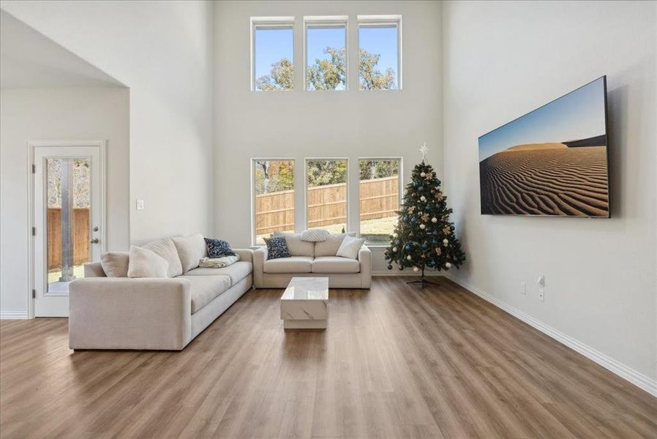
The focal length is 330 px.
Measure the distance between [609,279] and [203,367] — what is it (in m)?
3.30

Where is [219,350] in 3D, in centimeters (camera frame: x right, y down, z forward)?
(-99, 120, 303)

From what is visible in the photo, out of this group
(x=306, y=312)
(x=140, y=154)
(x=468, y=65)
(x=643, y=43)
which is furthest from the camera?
(x=468, y=65)

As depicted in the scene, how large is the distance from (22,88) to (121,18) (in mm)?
1472

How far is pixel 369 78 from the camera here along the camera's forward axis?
6762mm

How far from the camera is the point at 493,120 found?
4.45 m

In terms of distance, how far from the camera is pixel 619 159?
2.54 metres

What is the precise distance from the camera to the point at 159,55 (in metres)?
4.60

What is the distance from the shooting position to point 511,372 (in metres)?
2.57

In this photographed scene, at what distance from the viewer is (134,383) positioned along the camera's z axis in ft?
8.02

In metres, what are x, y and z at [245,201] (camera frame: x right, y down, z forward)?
(-1.68, -0.36, 6.73)

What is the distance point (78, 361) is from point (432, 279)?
5203mm

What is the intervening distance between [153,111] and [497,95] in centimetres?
456

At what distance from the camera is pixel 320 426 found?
1.93 m

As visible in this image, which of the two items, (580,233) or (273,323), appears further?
(273,323)

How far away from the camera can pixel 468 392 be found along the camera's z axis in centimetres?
228

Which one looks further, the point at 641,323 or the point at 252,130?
the point at 252,130

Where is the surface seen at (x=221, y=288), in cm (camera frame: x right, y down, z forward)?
(-130, 84, 403)

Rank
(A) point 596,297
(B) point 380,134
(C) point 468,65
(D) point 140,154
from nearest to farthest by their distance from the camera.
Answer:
(A) point 596,297 → (D) point 140,154 → (C) point 468,65 → (B) point 380,134

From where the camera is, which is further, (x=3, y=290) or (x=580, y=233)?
(x=3, y=290)

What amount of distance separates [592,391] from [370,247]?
4.49 metres

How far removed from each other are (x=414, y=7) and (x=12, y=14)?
635 cm

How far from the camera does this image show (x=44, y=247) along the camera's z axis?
399cm
